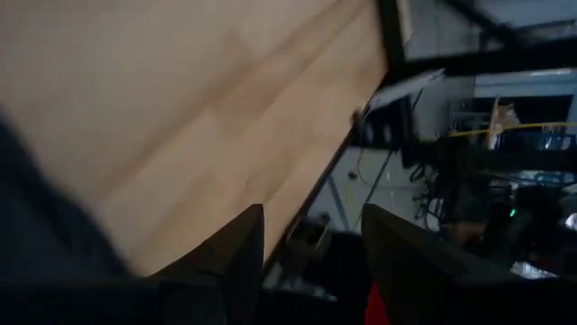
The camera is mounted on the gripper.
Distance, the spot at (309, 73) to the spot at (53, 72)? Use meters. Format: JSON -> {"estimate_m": 0.285}
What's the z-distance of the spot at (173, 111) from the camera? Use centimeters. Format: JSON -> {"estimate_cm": 24.4}
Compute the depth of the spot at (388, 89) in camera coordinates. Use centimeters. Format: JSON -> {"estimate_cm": 57.9}
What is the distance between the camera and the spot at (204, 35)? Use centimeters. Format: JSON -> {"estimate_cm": 26.0}
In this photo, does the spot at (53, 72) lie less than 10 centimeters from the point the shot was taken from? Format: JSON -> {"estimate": false}
